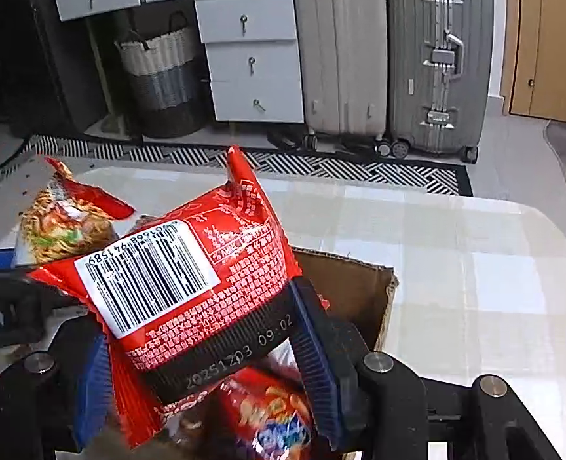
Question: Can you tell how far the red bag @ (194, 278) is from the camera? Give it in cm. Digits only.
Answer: 10

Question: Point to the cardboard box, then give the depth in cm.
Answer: (358, 292), 26 cm

